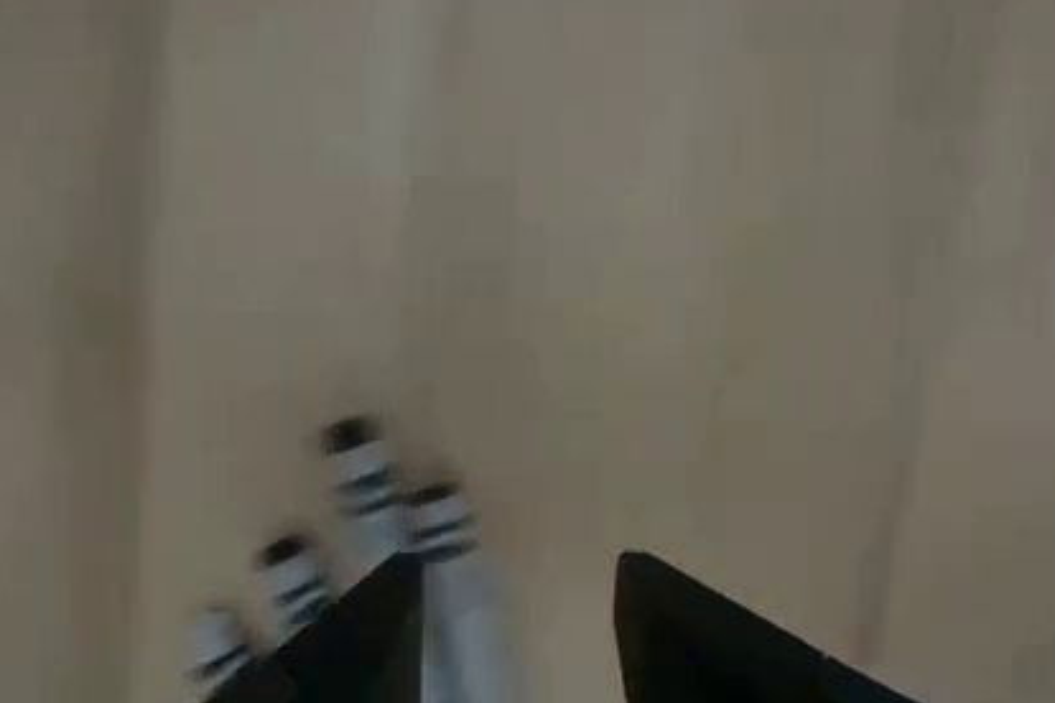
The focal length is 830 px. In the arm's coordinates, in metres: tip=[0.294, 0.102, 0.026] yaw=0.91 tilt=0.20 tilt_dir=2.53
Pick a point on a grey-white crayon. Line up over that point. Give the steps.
Grey-white crayon: pixel (459, 594)
Where the gripper would land: (511, 508)
Gap right in the image ≈ -0.008 m
Gap up in the image ≈ -0.014 m
Image right, in the arm's axes = (cos(yaw), sin(yaw)) = (cos(0.91), sin(0.91)) = (0.614, 0.790)
Image up, in the arm's axes = (-sin(yaw), cos(yaw)) = (-0.790, 0.614)
Move = gap right * image right + gap up * image up = -0.008 * (0.614, 0.790) + (-0.014) * (-0.790, 0.614) = (0.006, -0.015) m
Target = tip + move = (0.294, 0.102) + (0.006, -0.015) = (0.300, 0.087) m
Length of the move = sqrt(0.006^2 + (-0.015)^2) = 0.016 m
Lined up before the move (within 0.02 m)? 0.016 < 0.02, so yes
